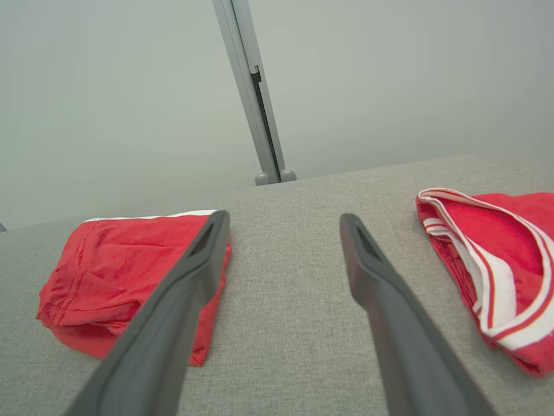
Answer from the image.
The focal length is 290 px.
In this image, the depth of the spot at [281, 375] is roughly 20.4 cm.
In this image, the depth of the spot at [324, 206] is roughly 36.6 cm.
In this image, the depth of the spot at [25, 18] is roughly 60.4 cm.
